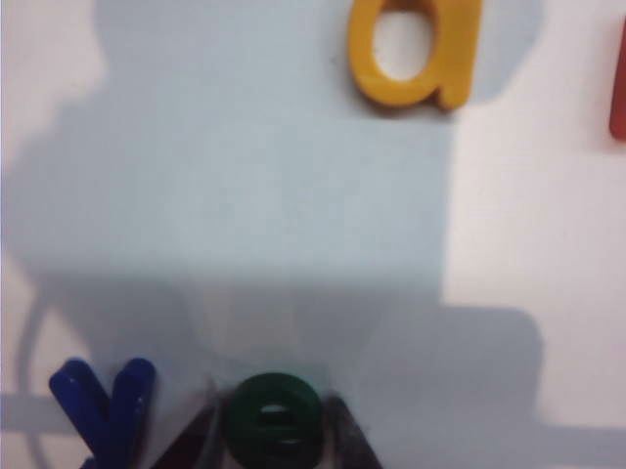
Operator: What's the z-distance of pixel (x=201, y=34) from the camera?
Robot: I'd estimate 8.4 centimetres.
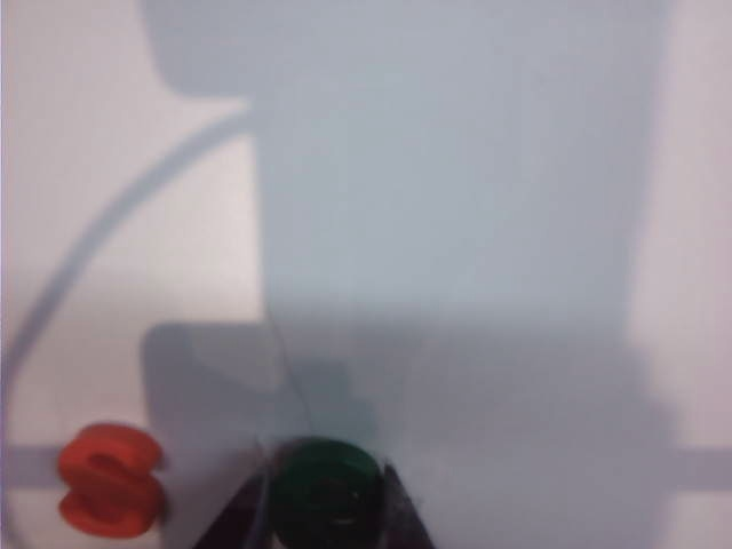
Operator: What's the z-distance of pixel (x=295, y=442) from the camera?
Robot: I'd estimate 10.9 centimetres.
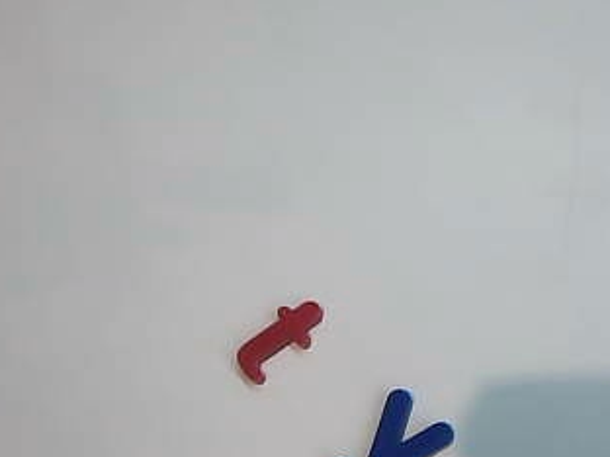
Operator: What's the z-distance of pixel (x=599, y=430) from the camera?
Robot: I'd estimate 25.4 centimetres.
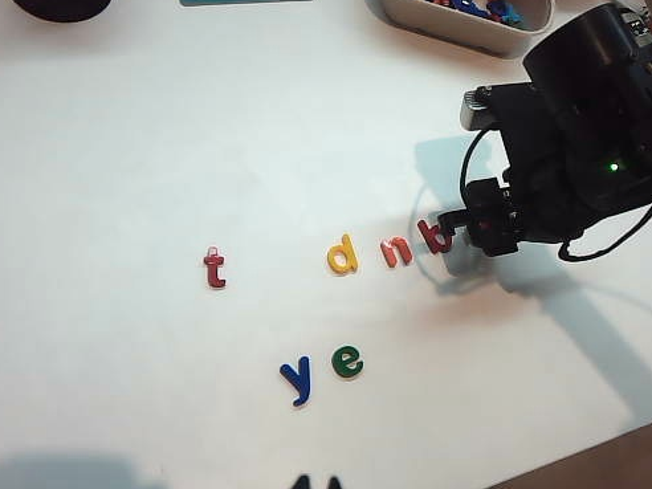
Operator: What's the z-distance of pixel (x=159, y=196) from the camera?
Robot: I'd estimate 48.8 centimetres.
